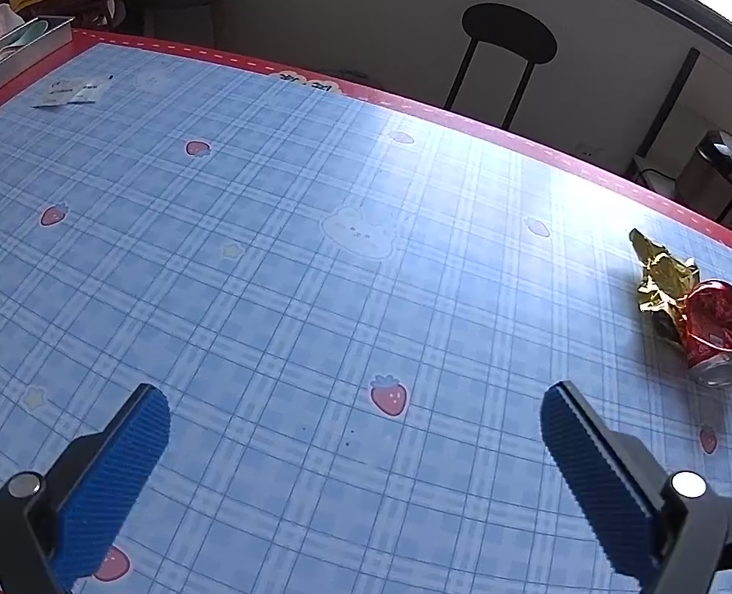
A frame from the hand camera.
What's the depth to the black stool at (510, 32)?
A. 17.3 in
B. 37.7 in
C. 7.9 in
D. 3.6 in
B. 37.7 in
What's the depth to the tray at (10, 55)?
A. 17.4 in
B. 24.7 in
A. 17.4 in
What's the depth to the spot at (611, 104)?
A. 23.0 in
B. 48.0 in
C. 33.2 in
B. 48.0 in
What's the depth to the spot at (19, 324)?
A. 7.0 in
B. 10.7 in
B. 10.7 in
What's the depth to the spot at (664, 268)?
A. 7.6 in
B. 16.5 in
B. 16.5 in
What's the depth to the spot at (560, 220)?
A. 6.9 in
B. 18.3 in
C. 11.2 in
B. 18.3 in
